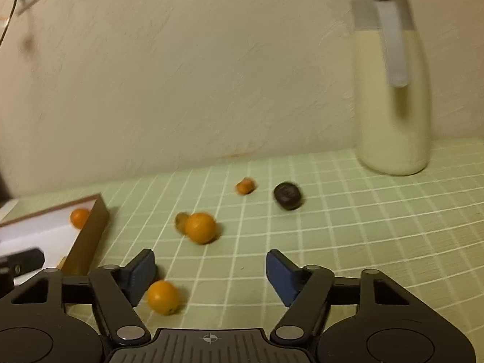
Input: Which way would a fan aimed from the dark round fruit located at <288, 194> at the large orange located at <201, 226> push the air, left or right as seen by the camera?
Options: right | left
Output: left
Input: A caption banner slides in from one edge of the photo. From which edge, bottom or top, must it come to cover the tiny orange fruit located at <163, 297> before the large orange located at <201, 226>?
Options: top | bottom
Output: bottom
